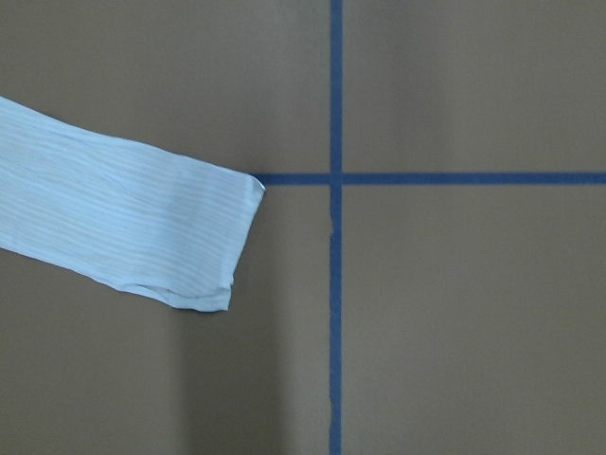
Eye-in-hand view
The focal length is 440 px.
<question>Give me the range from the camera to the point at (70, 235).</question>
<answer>37.5 centimetres</answer>
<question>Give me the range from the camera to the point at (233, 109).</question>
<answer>36.9 centimetres</answer>
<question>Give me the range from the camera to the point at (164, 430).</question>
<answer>37.0 centimetres</answer>
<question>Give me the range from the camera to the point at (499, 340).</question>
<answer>35.7 centimetres</answer>
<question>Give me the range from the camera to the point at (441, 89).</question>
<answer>35.9 centimetres</answer>
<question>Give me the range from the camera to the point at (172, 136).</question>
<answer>37.2 centimetres</answer>
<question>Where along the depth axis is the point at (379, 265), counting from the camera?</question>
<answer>36.2 centimetres</answer>
